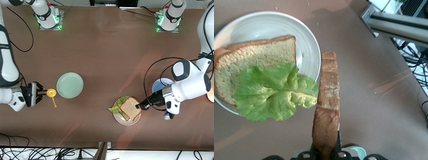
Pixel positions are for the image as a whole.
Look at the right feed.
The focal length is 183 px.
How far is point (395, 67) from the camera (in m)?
0.613
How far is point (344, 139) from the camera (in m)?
0.589
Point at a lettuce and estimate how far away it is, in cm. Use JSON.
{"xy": [274, 94], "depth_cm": 33.5}
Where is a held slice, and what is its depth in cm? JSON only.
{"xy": [327, 108], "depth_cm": 14.0}
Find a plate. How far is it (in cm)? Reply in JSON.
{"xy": [258, 19], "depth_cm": 29.4}
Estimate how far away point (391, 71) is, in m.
0.605
